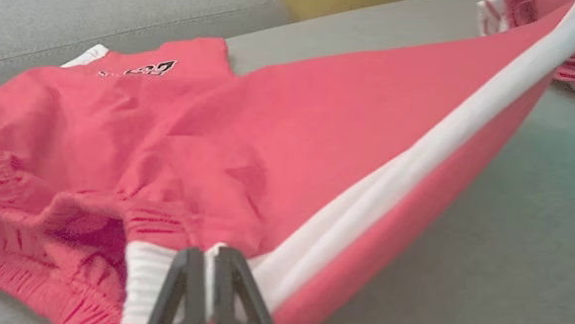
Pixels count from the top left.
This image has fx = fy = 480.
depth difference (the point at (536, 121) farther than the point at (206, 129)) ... 74 millimeters.
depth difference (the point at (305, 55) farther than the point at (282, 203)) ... 201 millimeters.
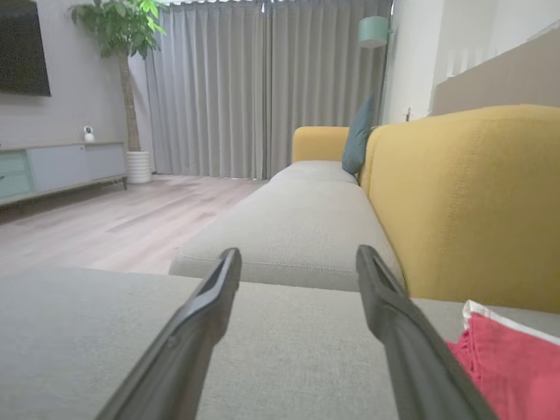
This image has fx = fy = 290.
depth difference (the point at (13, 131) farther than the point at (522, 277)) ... 1827 millimeters.
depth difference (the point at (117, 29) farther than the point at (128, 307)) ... 2582 millimeters.
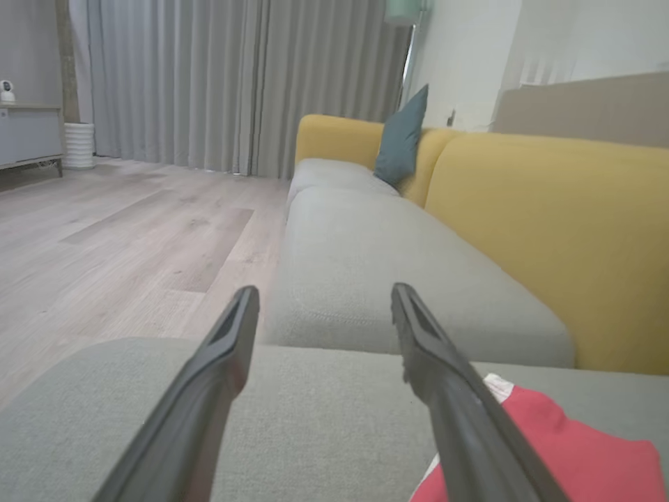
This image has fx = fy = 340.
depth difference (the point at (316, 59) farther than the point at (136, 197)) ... 1101 millimeters.
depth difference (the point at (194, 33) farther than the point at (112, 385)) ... 2796 millimeters.
